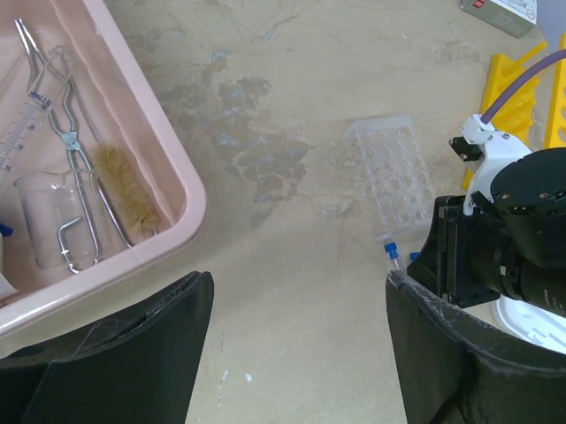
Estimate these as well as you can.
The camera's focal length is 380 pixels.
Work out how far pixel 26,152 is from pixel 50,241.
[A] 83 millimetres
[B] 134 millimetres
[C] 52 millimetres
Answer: [A]
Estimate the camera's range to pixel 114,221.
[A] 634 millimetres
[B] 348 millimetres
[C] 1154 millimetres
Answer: [B]
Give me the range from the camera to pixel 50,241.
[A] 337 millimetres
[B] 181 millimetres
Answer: [A]
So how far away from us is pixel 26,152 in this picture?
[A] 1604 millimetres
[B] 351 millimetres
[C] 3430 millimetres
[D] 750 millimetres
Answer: [B]
